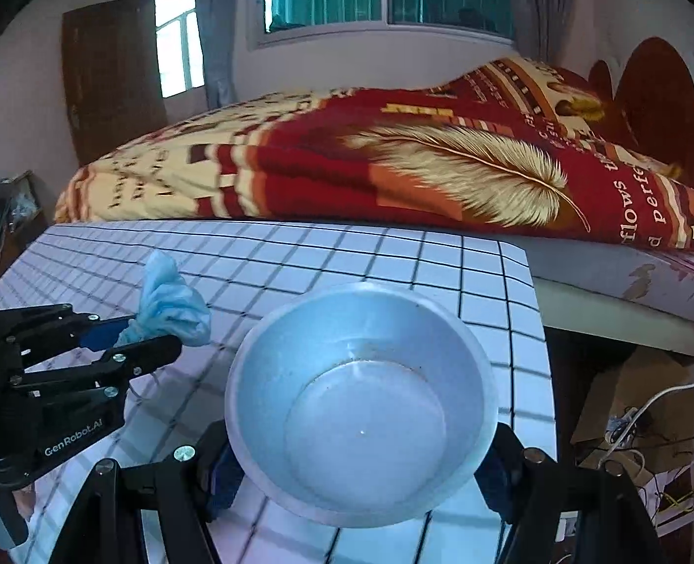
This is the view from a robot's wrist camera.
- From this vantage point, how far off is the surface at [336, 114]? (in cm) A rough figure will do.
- Roughly 53 centimetres.
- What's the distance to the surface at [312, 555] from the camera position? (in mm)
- Roughly 111 millimetres.
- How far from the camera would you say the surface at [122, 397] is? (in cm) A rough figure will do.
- Roughly 10 centimetres.
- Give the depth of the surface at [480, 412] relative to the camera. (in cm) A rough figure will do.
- Roughly 8 centimetres.
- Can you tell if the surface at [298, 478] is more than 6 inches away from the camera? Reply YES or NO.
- NO.
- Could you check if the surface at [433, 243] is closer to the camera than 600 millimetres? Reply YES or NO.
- YES.
